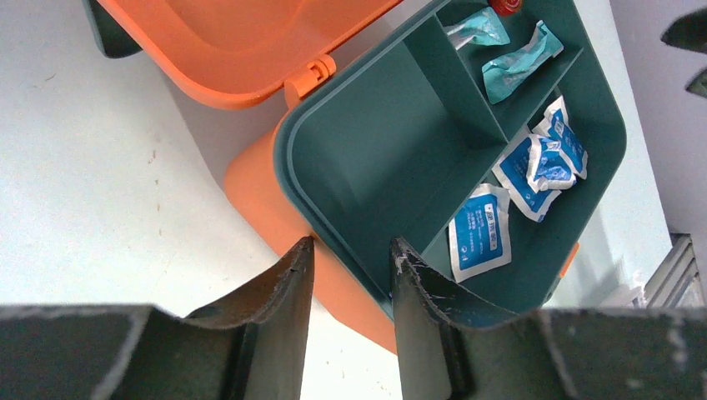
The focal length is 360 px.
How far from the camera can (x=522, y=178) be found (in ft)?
0.702

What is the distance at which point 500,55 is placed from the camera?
219 millimetres

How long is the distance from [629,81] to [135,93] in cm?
64.2

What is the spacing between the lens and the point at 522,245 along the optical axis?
8.59 inches

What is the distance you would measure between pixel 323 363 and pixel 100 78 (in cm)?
23.3

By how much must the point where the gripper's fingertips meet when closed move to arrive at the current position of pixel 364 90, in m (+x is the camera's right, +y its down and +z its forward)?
(0.006, -0.073, 0.026)

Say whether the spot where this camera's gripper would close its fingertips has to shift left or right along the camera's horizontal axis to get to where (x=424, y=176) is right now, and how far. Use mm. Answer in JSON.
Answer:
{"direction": "right", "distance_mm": 38}

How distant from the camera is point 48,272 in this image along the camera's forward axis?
0.610 feet

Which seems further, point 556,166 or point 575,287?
point 575,287

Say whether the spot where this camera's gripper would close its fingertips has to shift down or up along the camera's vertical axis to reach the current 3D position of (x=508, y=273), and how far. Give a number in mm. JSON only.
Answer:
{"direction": "down", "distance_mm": 23}

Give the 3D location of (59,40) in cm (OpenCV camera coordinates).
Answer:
(-16.1, -8.7, 19.3)

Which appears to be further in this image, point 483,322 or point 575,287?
point 575,287

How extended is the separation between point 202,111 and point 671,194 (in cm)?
73.4

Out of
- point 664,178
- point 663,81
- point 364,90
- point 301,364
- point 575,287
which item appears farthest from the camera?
point 664,178

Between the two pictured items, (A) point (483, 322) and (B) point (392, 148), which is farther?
(B) point (392, 148)

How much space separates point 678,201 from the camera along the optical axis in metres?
0.597

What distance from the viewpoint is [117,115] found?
20.5 centimetres

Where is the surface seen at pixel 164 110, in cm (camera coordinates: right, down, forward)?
(-11.7, -5.5, 21.7)

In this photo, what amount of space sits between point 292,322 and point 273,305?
1.7cm

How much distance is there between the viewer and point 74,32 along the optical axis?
0.643 feet

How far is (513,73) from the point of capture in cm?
21.5

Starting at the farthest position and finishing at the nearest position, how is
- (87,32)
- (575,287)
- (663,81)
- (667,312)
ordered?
(663,81) > (575,287) > (87,32) > (667,312)

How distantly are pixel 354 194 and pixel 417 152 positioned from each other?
0.045m

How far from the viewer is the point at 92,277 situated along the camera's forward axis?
0.195 metres

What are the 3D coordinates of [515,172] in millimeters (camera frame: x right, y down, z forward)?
(94, -16, 211)

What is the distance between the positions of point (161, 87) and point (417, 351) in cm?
21.4

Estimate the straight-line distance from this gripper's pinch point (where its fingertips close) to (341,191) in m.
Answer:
0.028
